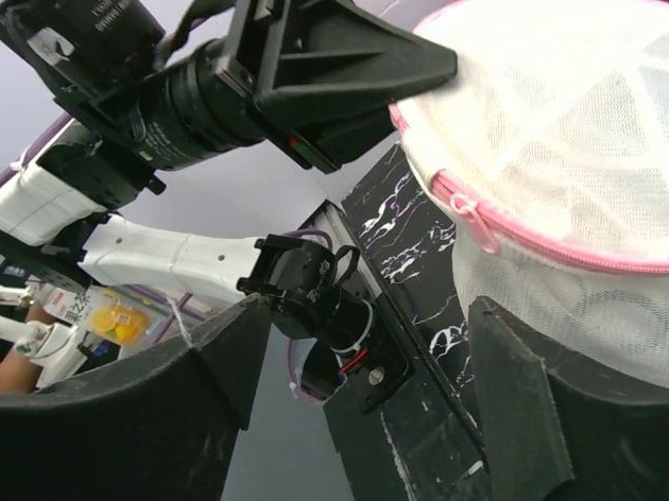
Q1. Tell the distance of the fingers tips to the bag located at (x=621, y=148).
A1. My estimate: 96 mm.

